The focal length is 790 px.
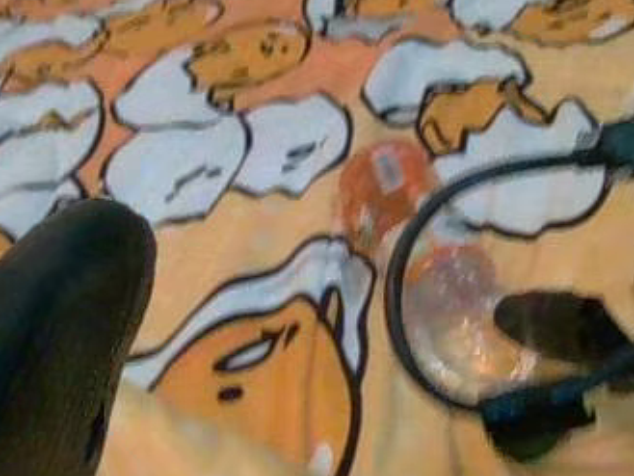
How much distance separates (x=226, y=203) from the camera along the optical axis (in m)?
0.477

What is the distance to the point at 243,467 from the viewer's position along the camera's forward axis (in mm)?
276

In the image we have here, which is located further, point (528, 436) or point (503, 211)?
point (503, 211)

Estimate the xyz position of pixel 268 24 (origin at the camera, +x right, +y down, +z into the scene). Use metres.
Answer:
(-0.045, -0.200, 0.720)

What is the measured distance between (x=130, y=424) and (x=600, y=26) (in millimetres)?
473

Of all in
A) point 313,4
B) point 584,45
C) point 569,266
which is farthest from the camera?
point 313,4

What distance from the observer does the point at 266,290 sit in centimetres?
39.6

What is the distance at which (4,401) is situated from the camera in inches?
2.54

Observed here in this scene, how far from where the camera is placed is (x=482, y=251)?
14.71 inches

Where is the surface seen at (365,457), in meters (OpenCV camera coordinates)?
(0.019, 0.084, 0.312)

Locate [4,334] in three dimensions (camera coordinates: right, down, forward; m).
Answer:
(-0.027, 0.008, 0.069)

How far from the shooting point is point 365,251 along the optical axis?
1.336ft

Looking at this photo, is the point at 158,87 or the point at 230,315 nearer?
the point at 230,315

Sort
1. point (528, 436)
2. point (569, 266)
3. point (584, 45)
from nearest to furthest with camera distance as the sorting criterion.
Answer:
point (528, 436)
point (569, 266)
point (584, 45)

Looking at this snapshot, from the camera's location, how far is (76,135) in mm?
599

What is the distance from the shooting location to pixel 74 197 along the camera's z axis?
52.3cm

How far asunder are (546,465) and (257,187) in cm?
24.8

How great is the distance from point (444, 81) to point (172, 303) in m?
0.261

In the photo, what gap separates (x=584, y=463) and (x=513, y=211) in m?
0.158

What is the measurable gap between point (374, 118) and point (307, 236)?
0.130 m

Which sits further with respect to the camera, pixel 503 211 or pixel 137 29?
pixel 137 29

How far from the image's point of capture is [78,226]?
0.088 metres

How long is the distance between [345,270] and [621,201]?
15.2cm
